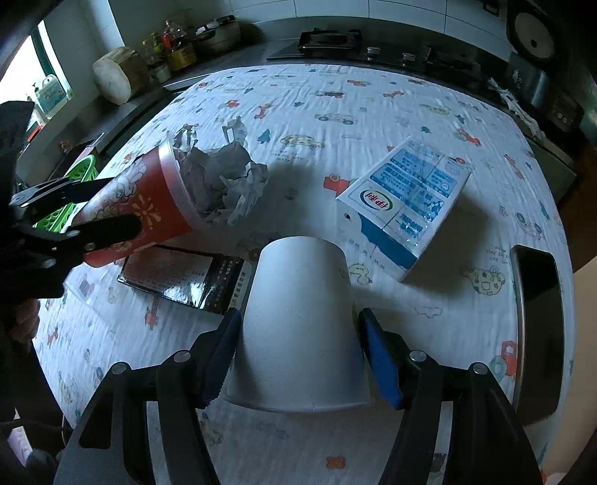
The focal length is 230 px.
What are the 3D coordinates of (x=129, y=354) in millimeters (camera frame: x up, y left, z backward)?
(-89, 150, -149)

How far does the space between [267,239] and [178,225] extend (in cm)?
7.1

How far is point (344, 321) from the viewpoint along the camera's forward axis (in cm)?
9.9

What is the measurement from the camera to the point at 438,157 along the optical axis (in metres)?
0.149

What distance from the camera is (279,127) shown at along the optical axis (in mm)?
261

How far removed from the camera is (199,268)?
6.16 inches

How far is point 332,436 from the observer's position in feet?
0.366

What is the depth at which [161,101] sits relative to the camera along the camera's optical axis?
2.059 ft

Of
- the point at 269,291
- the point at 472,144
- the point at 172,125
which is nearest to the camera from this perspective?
the point at 269,291

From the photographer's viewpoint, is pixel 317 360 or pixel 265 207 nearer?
pixel 317 360

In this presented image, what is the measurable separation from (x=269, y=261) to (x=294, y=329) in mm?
40

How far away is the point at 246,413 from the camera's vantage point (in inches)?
4.87

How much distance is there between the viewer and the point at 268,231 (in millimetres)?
186

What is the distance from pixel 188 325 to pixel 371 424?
5.87 inches

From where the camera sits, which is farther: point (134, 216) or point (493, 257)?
point (493, 257)

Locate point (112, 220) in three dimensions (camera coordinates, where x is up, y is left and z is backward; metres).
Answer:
(0.021, 0.114, -0.106)

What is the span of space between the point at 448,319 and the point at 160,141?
1.468 ft

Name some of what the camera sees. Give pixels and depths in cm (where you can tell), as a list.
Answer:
- tablecloth (336, 105): 27.7 cm
- blue-and-white milk carton (403, 209): 13.2 cm
- white paper cup (299, 325): 9.2 cm
- flat black packet (183, 278): 15.4 cm
- dark phone (541, 328)
